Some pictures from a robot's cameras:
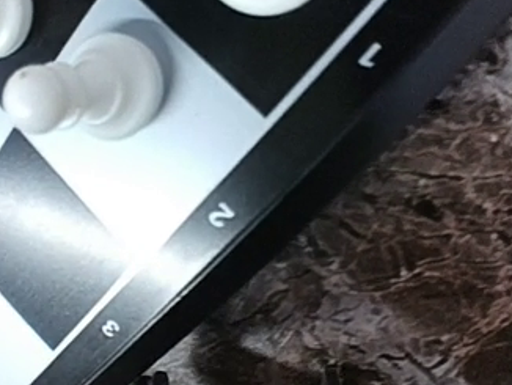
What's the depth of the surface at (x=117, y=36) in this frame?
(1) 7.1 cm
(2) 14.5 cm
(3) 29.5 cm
(1) 7.1 cm
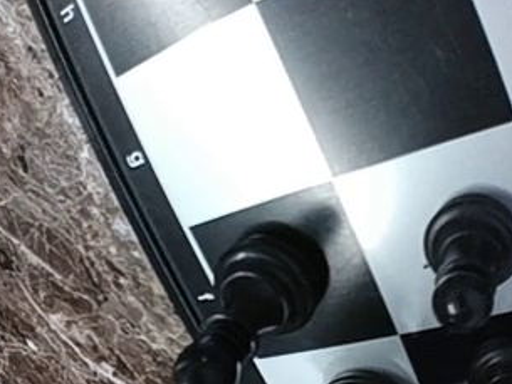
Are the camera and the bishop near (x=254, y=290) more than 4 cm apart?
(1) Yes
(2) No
(1) Yes
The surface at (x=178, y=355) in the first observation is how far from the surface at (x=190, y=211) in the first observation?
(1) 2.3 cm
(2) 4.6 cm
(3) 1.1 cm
(2) 4.6 cm
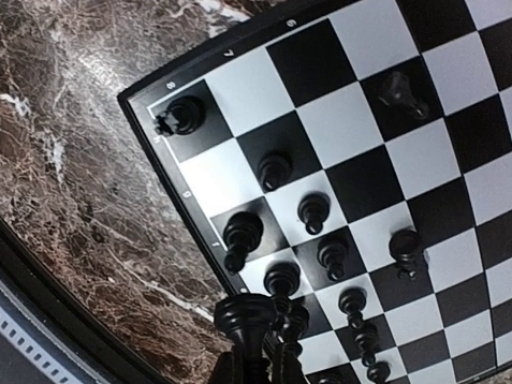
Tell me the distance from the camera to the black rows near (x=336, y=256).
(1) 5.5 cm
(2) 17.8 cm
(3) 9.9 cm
(2) 17.8 cm
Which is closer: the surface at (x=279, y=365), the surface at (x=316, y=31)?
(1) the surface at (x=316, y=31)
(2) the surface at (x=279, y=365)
(2) the surface at (x=279, y=365)
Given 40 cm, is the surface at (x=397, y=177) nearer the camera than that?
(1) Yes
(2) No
(1) Yes
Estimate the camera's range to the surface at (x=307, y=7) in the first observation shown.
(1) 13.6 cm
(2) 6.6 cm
(2) 6.6 cm
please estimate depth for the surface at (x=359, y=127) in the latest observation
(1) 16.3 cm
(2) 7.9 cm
(1) 16.3 cm
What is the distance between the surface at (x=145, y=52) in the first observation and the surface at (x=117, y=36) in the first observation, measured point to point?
0.5 cm
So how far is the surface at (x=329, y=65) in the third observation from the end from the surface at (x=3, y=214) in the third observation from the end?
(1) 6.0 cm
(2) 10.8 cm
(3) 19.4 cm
(1) 6.0 cm
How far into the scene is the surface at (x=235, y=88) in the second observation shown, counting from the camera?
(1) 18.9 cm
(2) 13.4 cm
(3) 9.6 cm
(3) 9.6 cm
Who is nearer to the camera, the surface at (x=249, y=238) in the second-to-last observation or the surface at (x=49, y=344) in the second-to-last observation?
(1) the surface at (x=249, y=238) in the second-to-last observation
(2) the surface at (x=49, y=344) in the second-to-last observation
(1) the surface at (x=249, y=238) in the second-to-last observation
